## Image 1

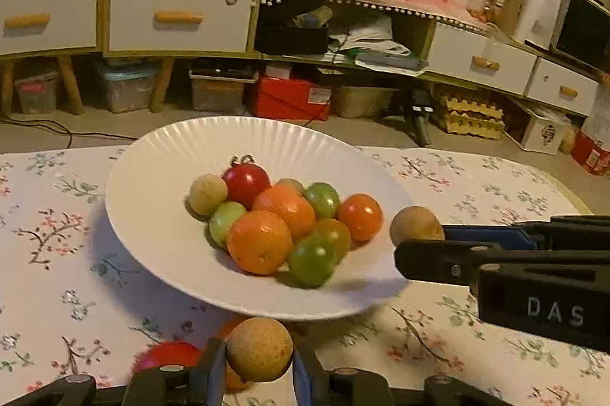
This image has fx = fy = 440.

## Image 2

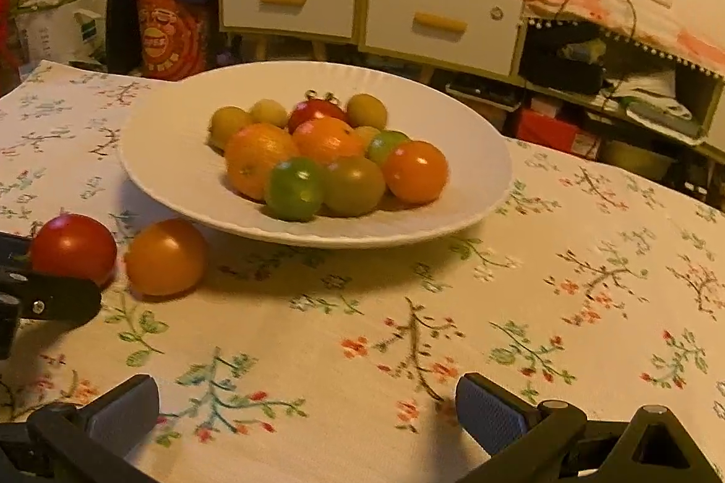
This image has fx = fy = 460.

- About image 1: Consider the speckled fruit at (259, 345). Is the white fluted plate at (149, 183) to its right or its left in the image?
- Left.
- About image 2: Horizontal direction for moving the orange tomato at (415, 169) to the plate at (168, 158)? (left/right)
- Left.
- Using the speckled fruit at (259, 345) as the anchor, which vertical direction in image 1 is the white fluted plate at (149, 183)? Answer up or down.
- Up.
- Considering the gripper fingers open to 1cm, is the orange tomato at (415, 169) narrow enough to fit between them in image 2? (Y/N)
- N.
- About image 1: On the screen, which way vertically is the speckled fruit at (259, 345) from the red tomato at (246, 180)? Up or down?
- Down.
